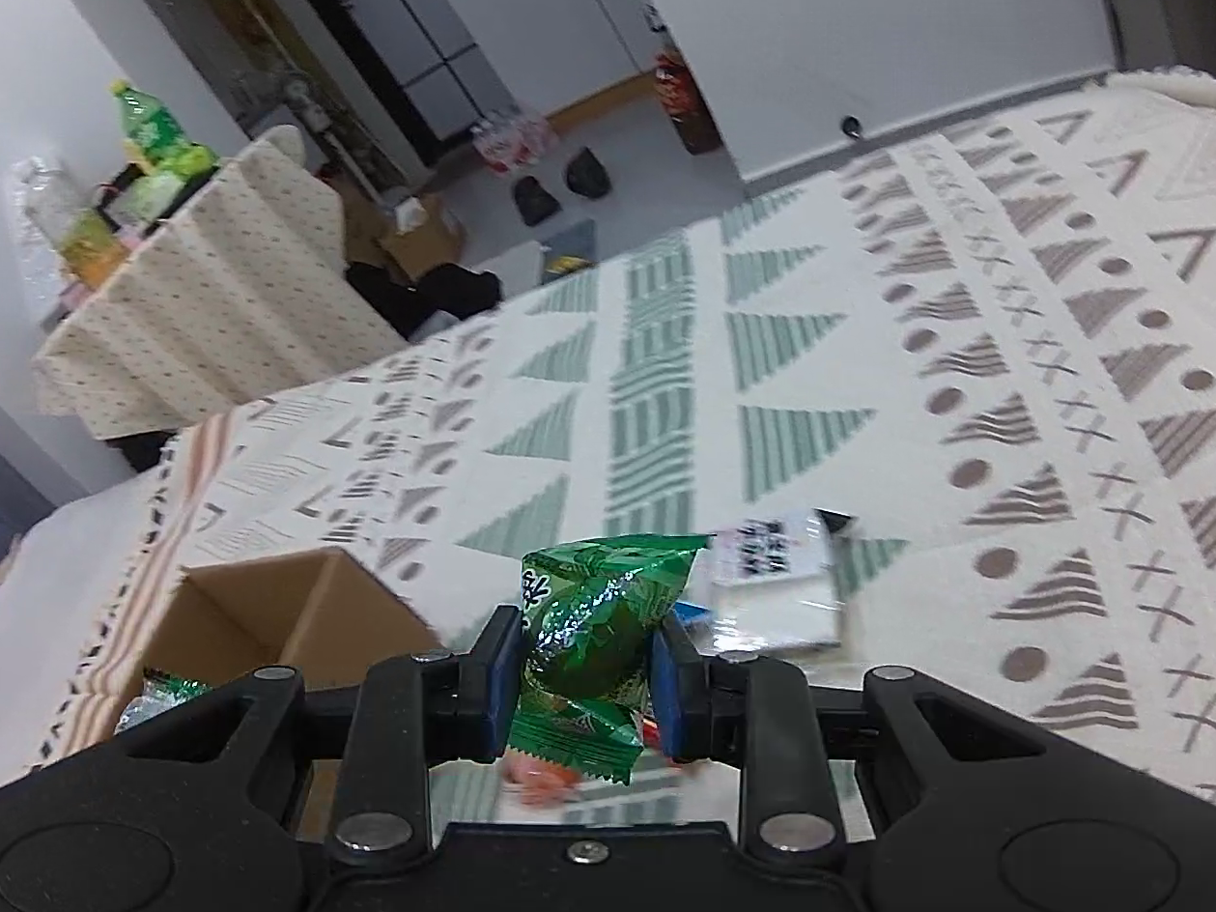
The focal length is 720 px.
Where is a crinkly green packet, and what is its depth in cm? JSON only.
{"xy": [596, 600], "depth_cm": 13.0}
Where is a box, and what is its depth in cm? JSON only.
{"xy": [312, 609], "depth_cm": 28.8}
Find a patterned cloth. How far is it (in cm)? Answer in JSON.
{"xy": [1047, 343], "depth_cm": 29.7}
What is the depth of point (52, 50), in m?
1.25
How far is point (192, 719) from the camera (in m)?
0.07
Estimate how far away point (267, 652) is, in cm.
41.4
